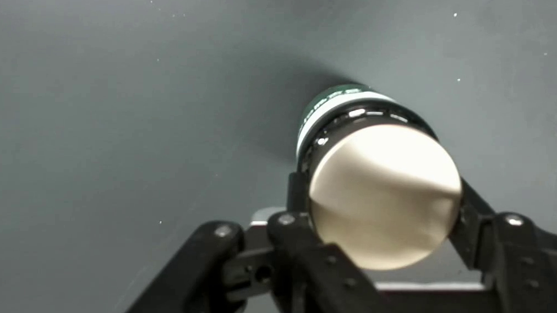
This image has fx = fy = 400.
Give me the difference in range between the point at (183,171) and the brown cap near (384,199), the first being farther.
My estimate is 0.123 m.
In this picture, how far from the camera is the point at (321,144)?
I'd say 0.158 m.
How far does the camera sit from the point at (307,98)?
Its depth is about 0.252 m.
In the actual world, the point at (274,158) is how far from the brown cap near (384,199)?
roughly 0.125 m
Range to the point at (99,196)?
The point at (99,196) sits about 0.276 m away.
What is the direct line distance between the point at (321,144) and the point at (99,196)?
About 0.182 m.
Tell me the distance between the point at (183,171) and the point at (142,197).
Around 0.034 m.
